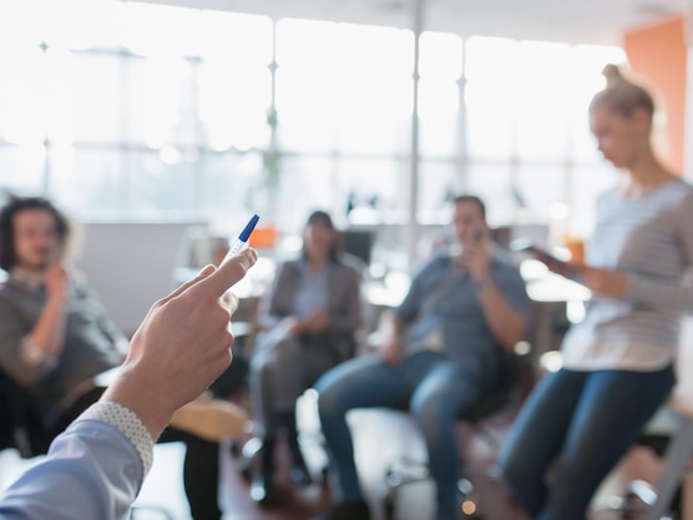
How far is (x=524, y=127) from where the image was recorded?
9.62 metres

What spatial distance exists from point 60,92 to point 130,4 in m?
4.92

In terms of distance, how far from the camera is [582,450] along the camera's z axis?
5.82ft

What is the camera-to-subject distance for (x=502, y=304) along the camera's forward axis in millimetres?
2536

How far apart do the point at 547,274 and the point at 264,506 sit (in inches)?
85.8

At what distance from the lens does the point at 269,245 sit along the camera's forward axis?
178 inches

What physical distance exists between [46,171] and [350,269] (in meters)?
4.59

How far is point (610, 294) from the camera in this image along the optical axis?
1.74 m

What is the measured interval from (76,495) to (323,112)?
25.7 feet

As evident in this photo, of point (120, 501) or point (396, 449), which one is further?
point (396, 449)

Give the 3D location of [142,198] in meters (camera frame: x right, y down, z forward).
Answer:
(-2.10, -0.63, 7.48)

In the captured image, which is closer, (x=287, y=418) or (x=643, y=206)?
(x=643, y=206)

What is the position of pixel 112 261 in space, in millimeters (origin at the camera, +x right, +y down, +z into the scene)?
(-1979, 11, 6143)

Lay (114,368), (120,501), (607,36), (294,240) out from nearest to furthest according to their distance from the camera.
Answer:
1. (120,501)
2. (114,368)
3. (294,240)
4. (607,36)

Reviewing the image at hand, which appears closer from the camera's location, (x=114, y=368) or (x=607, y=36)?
(x=114, y=368)

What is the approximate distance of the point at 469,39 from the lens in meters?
9.07

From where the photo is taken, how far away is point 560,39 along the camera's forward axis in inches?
353

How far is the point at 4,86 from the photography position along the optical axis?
6378 millimetres

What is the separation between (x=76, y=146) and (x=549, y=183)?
6023mm

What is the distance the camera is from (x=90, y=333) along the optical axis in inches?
92.7

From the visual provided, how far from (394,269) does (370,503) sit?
8.92 feet

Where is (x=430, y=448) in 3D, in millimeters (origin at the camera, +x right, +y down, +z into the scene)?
(272, 610, 2369)

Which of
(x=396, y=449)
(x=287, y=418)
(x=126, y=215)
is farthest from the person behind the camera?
(x=126, y=215)
